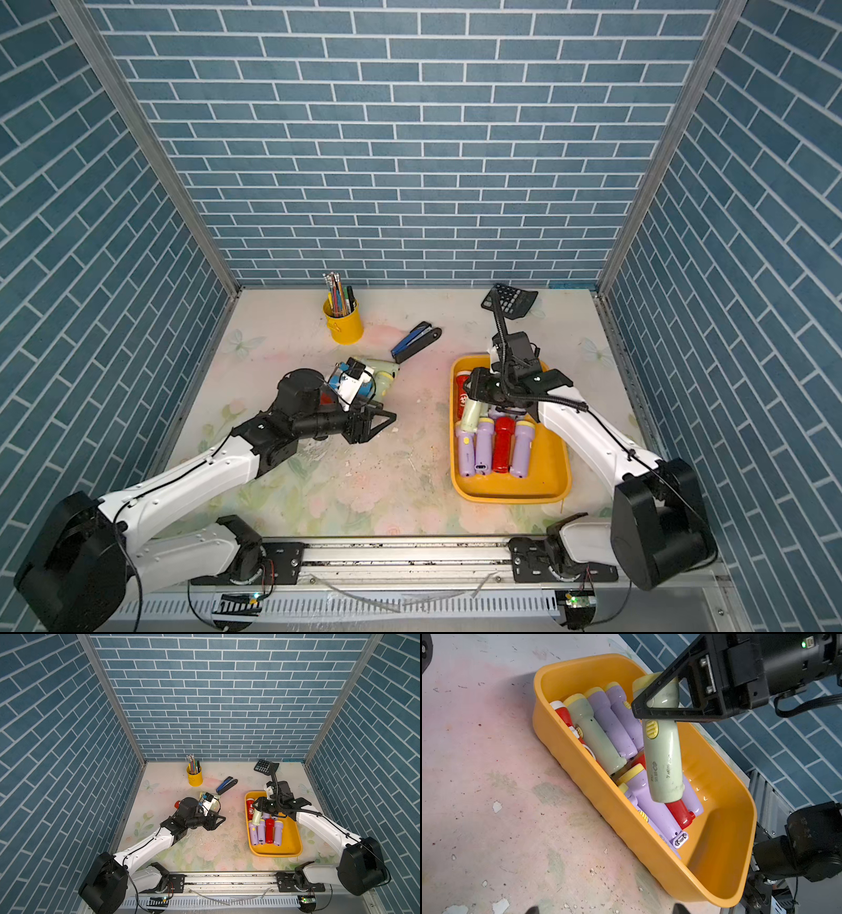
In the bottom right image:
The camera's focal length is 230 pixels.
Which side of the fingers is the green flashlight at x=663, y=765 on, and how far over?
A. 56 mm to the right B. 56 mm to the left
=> A
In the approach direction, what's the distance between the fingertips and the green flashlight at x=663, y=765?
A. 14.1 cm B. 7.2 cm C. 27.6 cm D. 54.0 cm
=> A
